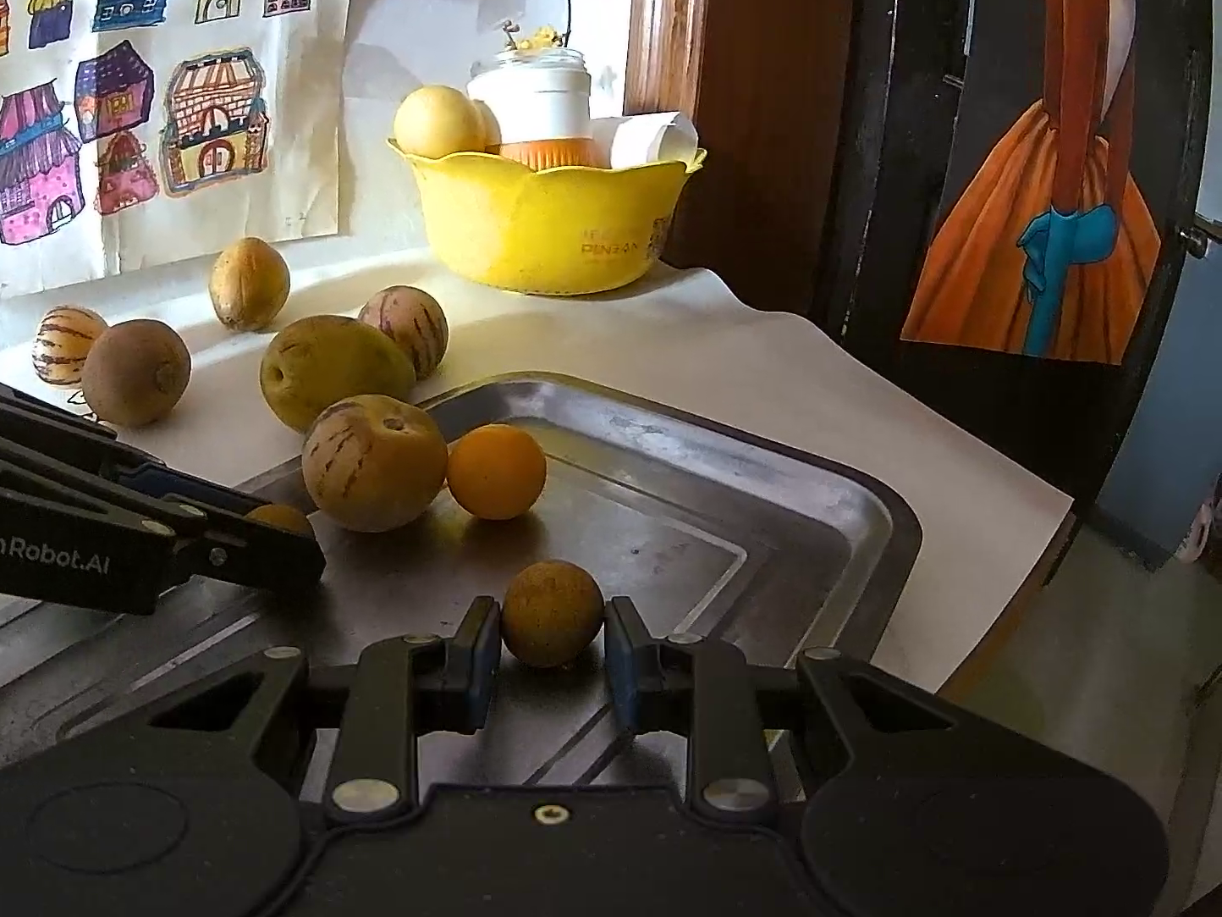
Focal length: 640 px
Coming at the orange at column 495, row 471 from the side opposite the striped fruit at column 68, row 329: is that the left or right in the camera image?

Right

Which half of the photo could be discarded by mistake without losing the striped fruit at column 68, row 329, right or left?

Right

